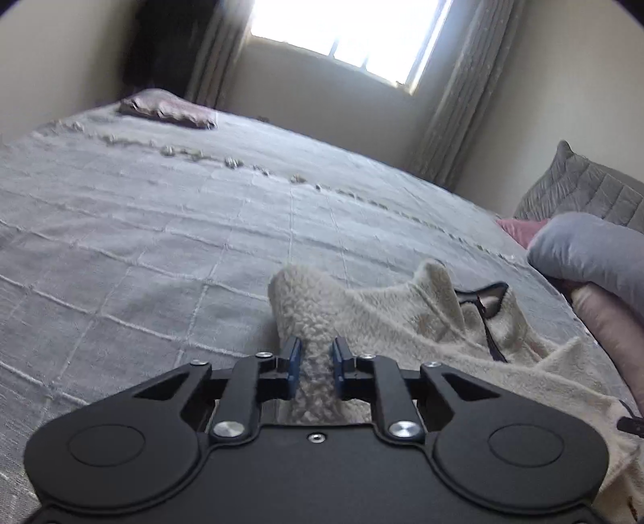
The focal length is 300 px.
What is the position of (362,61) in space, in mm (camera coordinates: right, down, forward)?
(369, -1611, 1851)

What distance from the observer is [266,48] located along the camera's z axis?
1.619m

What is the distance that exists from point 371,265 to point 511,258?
25.28 inches

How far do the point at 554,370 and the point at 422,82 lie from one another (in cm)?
228.6

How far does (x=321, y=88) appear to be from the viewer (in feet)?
6.023

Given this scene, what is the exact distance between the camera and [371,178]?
870 millimetres

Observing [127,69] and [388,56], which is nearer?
[127,69]

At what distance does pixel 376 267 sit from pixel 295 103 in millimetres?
1925

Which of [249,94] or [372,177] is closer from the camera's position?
[372,177]

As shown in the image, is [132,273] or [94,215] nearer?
[132,273]

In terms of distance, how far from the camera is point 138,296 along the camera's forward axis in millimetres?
202

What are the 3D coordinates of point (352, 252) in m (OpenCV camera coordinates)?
(0.052, -0.026, 0.395)

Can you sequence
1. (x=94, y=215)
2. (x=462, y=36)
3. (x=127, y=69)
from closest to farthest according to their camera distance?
(x=94, y=215) → (x=127, y=69) → (x=462, y=36)

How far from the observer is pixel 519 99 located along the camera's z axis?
1.564 meters

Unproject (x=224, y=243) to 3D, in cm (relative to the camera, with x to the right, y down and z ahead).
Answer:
(-9.5, -3.0, 30.6)

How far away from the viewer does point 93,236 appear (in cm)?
23.1

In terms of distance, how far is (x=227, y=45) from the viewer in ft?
4.801

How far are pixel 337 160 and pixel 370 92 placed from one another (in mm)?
1393

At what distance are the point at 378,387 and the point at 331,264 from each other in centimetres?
27.2

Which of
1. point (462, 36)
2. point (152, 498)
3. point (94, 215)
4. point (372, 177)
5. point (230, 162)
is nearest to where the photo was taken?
point (152, 498)

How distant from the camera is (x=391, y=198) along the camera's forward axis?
744 millimetres

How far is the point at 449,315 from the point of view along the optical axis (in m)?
0.304

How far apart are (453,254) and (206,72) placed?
1.885m
